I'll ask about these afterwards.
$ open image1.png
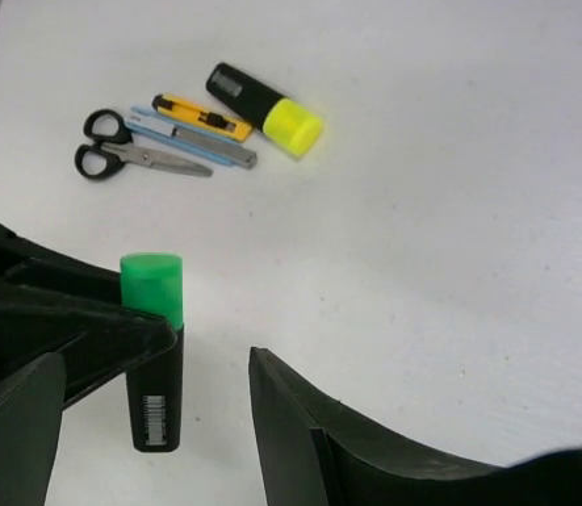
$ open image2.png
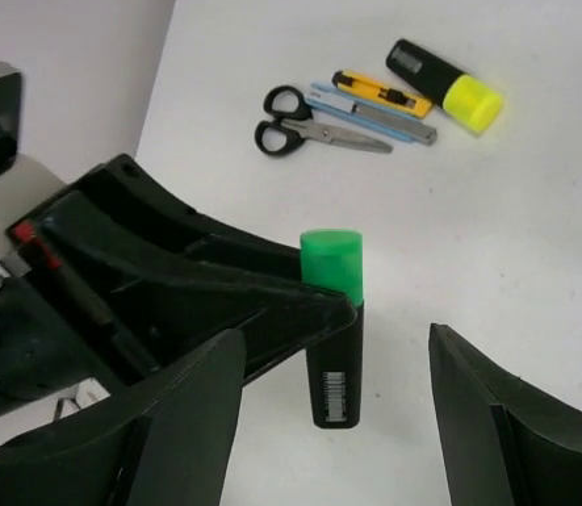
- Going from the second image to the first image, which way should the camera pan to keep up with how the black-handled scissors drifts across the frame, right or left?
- Left
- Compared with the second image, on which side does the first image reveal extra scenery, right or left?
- Right
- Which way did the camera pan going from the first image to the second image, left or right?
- Left
